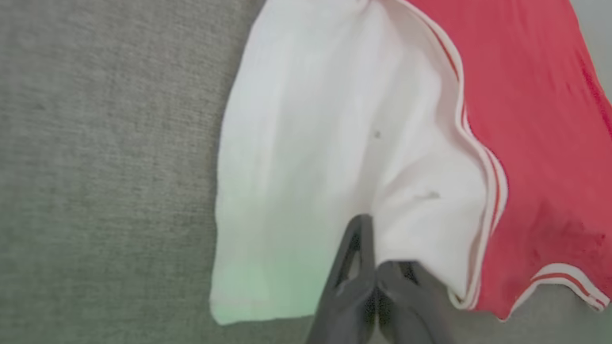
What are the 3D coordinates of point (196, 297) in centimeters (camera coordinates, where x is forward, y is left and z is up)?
(14.1, 3.6, -4.3)

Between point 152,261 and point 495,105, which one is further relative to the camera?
point 495,105

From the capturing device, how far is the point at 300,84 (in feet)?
0.501

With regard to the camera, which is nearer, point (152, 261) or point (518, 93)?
point (152, 261)

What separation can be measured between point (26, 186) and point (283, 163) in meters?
0.074

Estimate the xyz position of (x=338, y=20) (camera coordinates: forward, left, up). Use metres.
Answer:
(0.167, -0.014, 0.065)

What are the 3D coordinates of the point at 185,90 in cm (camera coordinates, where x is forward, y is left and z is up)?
(14.6, 4.2, 2.9)

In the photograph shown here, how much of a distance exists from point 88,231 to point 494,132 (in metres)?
0.195

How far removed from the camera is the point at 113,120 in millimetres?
135

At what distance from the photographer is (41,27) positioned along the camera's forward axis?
13.0 cm

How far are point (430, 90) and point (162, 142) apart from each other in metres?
0.110

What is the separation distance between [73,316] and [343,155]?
0.097 m

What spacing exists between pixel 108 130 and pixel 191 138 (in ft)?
0.081

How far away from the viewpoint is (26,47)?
0.419 feet

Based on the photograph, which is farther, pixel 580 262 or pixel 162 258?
pixel 580 262

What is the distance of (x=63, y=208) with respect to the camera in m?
0.127

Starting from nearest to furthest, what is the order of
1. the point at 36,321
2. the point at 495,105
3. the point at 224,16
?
1. the point at 36,321
2. the point at 224,16
3. the point at 495,105

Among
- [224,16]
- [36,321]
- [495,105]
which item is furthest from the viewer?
[495,105]

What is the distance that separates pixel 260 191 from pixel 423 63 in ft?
0.318

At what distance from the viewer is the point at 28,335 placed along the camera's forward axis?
12.1cm

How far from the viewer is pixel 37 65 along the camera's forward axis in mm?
128

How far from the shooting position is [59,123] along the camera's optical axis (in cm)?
12.8

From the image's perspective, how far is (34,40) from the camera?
0.129 m
